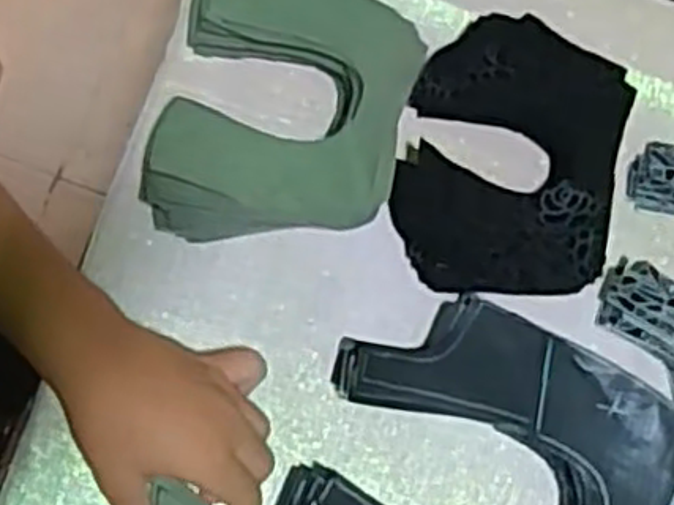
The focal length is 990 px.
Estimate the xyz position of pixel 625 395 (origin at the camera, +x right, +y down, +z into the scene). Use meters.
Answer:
(0.153, 0.076, 0.542)

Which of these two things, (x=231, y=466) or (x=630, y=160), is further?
(x=630, y=160)

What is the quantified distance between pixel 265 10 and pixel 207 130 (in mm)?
82

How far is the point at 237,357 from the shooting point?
513 mm

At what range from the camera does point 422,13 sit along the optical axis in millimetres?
622

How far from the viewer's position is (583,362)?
1.798ft

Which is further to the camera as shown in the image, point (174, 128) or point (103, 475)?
point (174, 128)

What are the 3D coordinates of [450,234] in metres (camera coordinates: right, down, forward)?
(0.064, -0.010, 0.572)

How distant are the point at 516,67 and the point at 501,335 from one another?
15.7 centimetres

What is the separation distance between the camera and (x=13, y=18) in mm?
1365

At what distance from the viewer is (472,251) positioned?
570 mm

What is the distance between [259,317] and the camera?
56.1 cm

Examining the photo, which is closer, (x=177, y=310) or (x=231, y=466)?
(x=231, y=466)

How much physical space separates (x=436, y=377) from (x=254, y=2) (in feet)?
0.762

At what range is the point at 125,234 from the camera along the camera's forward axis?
0.563 meters

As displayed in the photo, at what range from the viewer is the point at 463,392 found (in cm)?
54.3

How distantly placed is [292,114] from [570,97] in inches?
6.43

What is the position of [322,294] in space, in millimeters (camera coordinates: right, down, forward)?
(-8, 24, 568)

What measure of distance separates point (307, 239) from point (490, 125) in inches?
5.34

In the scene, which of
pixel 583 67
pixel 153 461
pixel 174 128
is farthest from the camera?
pixel 583 67

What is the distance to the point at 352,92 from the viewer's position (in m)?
0.559

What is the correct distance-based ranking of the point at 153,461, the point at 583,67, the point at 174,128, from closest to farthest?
the point at 153,461 → the point at 174,128 → the point at 583,67

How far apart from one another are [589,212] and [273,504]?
0.775ft
